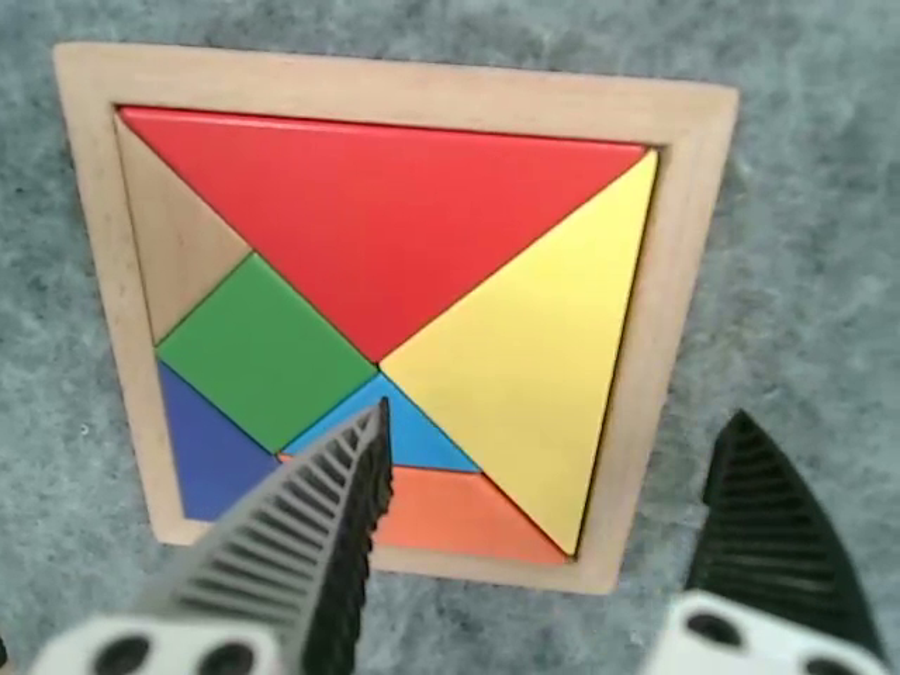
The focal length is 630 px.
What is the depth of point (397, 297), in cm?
13.0
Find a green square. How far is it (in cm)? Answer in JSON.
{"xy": [260, 353], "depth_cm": 13.9}
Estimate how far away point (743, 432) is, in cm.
10.2
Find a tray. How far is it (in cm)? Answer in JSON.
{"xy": [423, 85], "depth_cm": 11.2}
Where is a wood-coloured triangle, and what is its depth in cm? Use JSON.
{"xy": [176, 239], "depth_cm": 12.9}
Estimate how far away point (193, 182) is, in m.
0.123
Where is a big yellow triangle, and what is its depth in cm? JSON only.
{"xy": [549, 366], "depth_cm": 13.5}
